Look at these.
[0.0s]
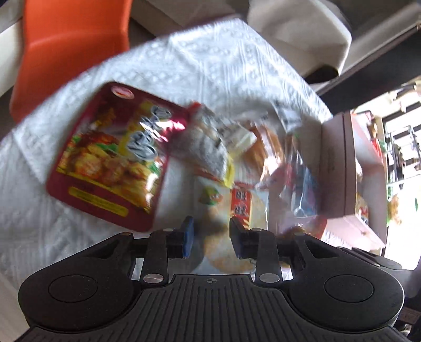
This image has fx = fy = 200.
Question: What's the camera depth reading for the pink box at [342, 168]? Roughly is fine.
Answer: 10 inches

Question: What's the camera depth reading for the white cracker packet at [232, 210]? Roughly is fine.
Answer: 7 inches

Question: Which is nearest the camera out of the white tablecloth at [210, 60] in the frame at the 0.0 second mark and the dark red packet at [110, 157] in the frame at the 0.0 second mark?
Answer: The dark red packet

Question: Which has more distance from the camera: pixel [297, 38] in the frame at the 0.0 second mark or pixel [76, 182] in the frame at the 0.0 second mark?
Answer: Pixel [297, 38] in the frame at the 0.0 second mark

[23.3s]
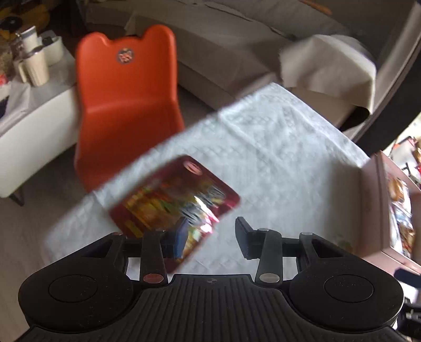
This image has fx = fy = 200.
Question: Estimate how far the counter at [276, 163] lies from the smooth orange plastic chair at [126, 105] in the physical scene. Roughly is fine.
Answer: 21 inches

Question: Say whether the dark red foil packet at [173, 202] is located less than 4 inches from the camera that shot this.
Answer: No

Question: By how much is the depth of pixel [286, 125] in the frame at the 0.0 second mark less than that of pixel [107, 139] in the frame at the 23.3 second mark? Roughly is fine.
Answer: 11 inches

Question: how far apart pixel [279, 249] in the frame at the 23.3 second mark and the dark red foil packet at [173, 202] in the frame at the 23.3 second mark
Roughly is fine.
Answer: 6 inches

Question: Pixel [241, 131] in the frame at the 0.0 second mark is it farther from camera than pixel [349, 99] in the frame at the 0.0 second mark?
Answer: No

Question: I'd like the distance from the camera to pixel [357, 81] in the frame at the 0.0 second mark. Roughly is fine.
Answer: 29 inches

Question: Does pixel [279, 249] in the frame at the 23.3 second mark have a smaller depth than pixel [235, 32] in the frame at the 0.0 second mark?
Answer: Yes

